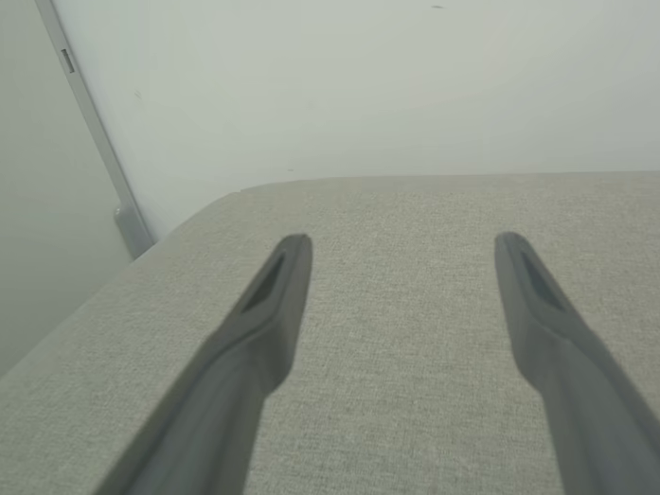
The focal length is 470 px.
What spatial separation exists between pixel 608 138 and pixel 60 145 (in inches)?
34.06

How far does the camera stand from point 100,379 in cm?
34.0

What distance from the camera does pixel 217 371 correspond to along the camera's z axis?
0.254 feet

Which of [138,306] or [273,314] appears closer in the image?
[273,314]

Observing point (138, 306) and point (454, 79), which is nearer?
point (138, 306)

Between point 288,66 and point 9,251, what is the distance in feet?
1.652

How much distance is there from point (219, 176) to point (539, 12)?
596mm

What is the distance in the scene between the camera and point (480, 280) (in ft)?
1.041

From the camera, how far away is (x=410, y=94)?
0.649 m

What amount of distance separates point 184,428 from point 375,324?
244mm

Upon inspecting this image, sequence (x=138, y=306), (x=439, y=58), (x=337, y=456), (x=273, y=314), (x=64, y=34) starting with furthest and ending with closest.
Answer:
(x=64, y=34) > (x=439, y=58) > (x=138, y=306) > (x=337, y=456) > (x=273, y=314)

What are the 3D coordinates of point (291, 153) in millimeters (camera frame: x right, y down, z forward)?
(-62, -157, 789)

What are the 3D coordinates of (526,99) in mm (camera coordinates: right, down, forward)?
(268, -204, 589)

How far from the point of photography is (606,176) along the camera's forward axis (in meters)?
0.418

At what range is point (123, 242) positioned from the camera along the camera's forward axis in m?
0.984

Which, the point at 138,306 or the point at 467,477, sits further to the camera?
the point at 138,306

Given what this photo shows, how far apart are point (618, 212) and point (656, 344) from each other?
0.156 metres

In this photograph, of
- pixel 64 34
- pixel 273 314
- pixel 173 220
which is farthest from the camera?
pixel 173 220

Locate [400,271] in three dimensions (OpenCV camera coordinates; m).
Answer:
(0.054, 0.018, 0.351)

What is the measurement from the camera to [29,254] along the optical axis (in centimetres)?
81.5

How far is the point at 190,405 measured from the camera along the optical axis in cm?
7.3

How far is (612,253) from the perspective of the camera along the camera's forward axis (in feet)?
1.007

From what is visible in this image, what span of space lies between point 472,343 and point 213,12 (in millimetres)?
639
